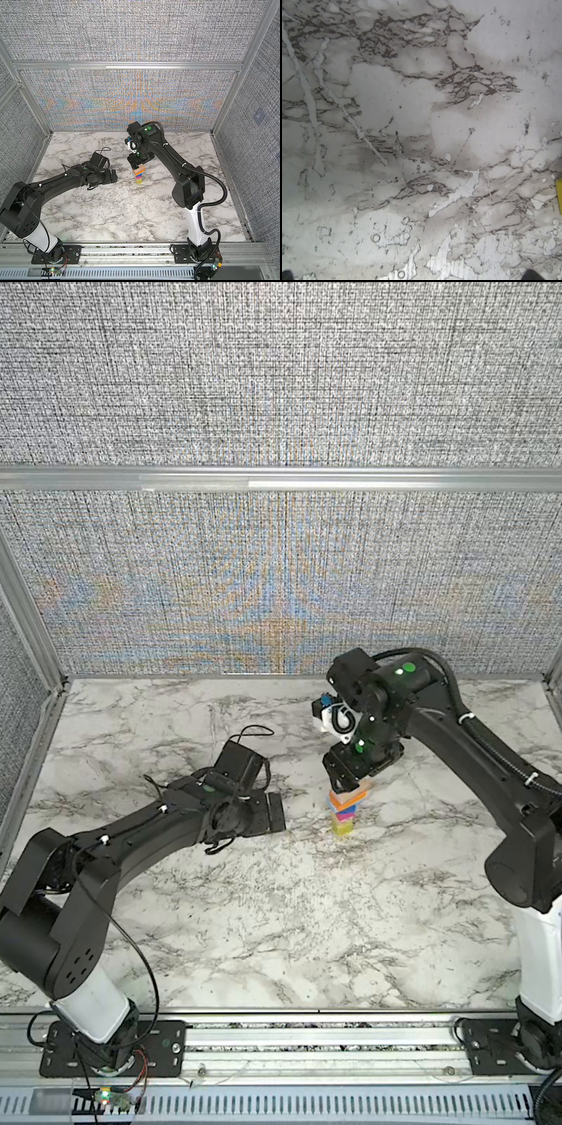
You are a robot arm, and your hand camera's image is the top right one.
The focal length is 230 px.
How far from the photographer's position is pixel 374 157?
0.477 ft

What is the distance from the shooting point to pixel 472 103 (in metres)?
0.170

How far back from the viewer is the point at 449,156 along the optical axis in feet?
0.538

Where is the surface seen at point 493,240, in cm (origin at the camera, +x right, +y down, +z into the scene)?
(5.4, 7.2, 17.6)

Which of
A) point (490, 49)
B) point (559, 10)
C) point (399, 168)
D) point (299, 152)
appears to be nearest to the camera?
point (299, 152)

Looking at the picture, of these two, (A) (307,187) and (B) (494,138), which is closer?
(A) (307,187)

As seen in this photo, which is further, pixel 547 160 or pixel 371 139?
pixel 547 160

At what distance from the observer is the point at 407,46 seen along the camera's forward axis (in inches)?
6.05

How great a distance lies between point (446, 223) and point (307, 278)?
9.6cm

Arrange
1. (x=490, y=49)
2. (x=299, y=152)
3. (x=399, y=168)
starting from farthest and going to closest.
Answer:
(x=490, y=49), (x=399, y=168), (x=299, y=152)

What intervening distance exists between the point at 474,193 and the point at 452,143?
39 millimetres

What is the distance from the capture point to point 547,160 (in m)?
0.194

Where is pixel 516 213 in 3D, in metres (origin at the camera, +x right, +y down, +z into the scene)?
(0.074, 0.055, 0.184)

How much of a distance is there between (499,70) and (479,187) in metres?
0.083

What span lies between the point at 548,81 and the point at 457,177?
106 millimetres

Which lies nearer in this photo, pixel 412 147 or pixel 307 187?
pixel 307 187

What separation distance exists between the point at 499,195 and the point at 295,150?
146 mm

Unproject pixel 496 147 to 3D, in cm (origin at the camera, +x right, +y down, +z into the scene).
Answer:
(5.5, 0.6, 17.7)

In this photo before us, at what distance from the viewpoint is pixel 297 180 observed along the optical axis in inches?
5.10

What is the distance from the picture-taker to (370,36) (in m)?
0.145

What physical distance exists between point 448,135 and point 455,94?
28 millimetres

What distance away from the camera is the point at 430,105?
15.9cm

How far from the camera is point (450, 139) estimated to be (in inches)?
6.45
